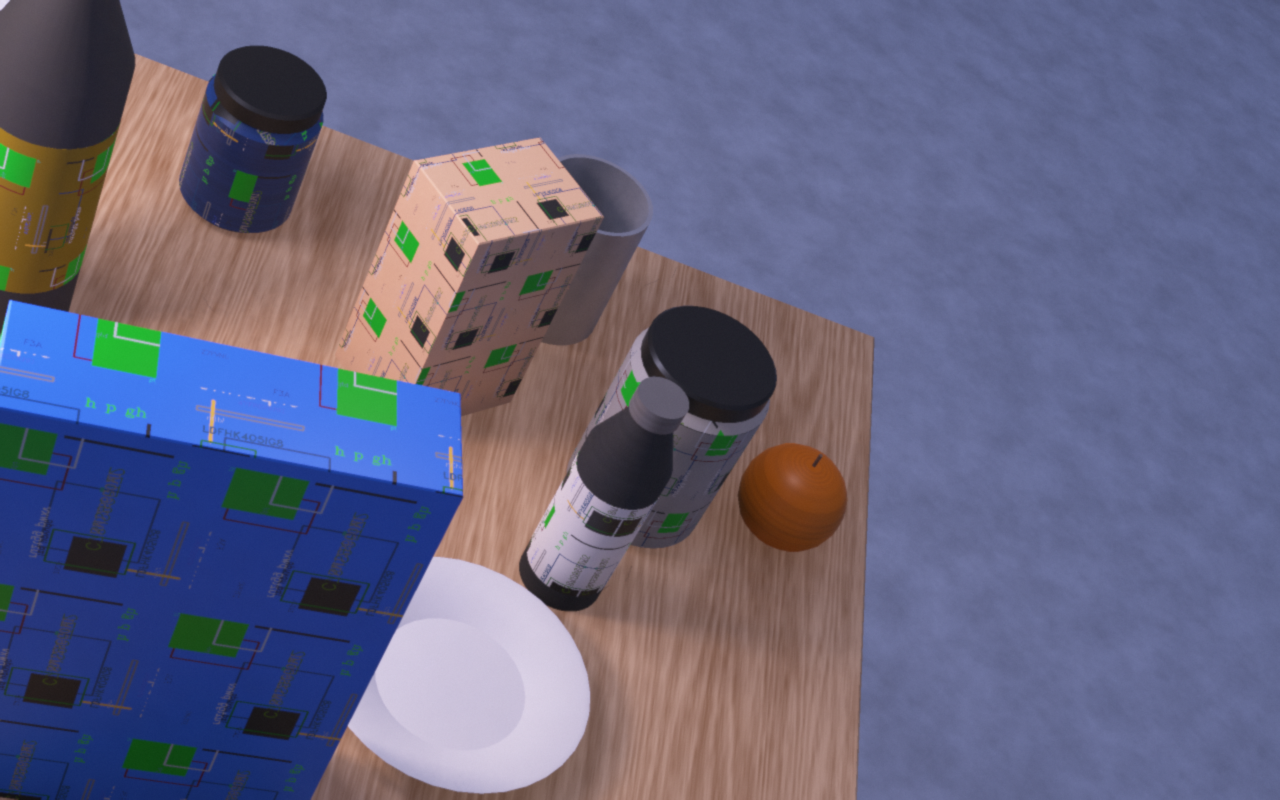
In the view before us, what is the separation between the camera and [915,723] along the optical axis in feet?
6.896

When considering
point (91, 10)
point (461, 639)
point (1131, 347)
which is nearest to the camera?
point (91, 10)

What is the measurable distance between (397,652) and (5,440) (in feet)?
1.199

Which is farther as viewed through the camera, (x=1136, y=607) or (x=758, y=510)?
(x=1136, y=607)

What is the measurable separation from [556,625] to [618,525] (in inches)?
2.82

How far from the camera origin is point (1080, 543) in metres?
2.392

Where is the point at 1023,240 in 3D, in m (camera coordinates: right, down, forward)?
(0.518, -0.215, 2.770)

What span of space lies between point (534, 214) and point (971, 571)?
1245 millimetres

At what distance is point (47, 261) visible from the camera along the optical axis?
113.2cm

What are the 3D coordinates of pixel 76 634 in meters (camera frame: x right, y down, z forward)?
(-0.245, 0.102, 0.891)

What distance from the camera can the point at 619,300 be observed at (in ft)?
4.581

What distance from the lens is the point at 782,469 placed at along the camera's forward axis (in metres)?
1.257

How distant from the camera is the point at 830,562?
1.304 m

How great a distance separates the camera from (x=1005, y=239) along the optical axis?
2.755m

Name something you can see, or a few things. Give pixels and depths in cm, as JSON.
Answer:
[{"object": "box", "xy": [471, 272], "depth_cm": 114.1}, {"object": "plate", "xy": [475, 685], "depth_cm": 112.7}]

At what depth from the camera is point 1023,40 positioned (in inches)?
123.46

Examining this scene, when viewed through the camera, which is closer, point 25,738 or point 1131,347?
point 25,738

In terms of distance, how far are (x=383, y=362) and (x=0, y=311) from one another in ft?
0.719
